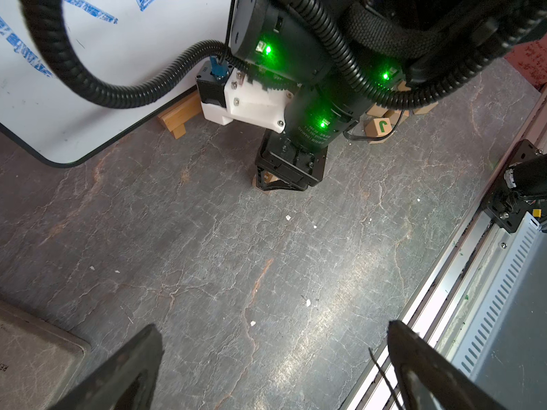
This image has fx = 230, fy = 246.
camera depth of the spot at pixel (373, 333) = 33 centimetres.
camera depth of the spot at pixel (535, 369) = 36 centimetres.
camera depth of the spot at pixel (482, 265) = 38 centimetres.
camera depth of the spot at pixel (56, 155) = 25 centimetres.
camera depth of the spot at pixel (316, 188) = 37 centimetres.
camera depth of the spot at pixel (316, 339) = 31 centimetres.
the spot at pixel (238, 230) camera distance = 33 centimetres.
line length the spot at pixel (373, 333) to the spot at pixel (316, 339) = 9 centimetres.
